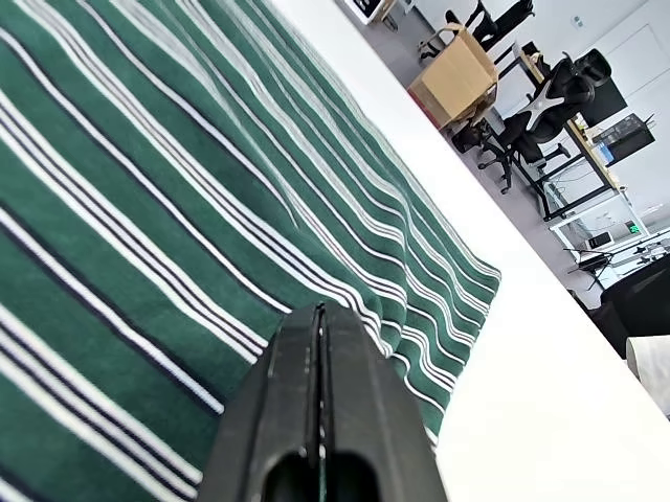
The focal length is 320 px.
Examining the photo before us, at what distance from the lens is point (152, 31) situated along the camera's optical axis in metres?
0.144

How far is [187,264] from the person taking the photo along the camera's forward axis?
0.392ft

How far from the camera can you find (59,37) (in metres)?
0.117

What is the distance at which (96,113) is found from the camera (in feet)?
0.391

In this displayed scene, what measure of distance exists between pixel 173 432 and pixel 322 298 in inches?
3.06

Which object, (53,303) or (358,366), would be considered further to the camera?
(53,303)

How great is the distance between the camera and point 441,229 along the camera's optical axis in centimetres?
28.8

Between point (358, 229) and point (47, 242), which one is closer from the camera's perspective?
point (47, 242)

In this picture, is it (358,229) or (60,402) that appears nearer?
(60,402)

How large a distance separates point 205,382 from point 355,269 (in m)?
0.099

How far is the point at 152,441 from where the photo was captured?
9.4 centimetres

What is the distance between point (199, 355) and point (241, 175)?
81mm

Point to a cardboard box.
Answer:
(454,77)

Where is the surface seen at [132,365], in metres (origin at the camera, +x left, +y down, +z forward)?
(0.062, 0.029, 0.099)

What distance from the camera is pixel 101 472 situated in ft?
0.281

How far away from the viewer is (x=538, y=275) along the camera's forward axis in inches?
15.28

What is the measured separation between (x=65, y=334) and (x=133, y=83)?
0.109 meters

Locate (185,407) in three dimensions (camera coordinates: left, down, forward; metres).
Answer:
(0.047, 0.043, 0.102)
